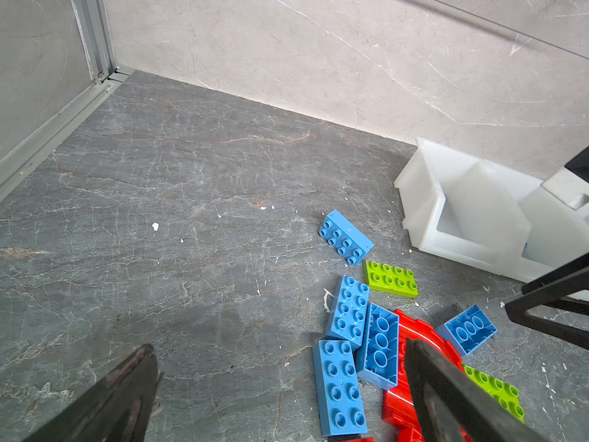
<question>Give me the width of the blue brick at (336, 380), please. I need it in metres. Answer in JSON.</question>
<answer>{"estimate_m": 0.035}</answer>
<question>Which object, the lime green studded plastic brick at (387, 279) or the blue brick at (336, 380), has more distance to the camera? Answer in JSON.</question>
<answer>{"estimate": "lime green studded plastic brick"}</answer>
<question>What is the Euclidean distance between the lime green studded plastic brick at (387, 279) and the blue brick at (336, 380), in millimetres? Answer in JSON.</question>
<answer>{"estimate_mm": 136}</answer>
